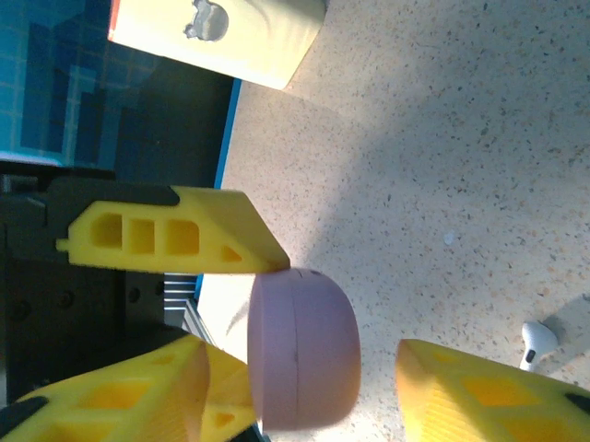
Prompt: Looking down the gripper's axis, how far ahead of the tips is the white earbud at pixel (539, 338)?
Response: About 6.6 centimeters.

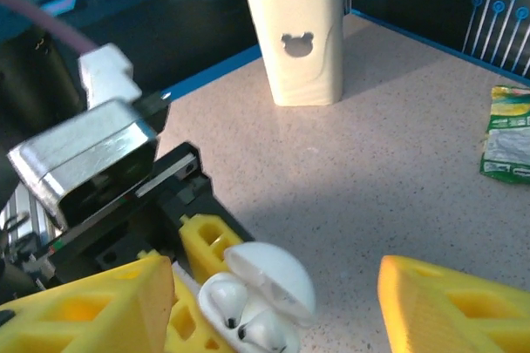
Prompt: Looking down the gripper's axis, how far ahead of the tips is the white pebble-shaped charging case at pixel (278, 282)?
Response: About 2.8 centimeters.

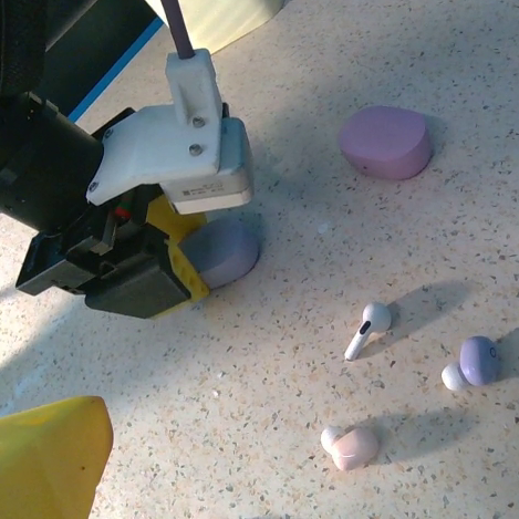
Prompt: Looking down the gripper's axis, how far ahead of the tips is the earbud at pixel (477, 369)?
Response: About 7.5 centimeters.

